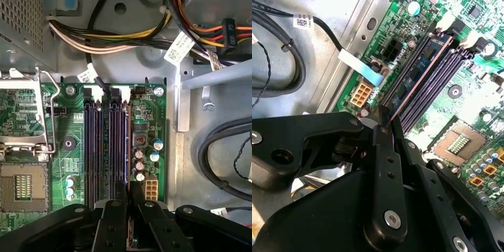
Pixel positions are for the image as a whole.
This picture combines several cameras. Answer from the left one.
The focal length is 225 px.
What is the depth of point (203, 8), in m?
0.15
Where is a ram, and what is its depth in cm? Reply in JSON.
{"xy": [124, 149], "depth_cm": 17.7}
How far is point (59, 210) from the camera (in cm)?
10.3
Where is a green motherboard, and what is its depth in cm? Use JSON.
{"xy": [69, 128], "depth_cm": 18.4}
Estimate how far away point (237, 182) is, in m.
0.20
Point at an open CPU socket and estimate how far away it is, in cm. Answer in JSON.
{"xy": [22, 187], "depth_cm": 18.5}
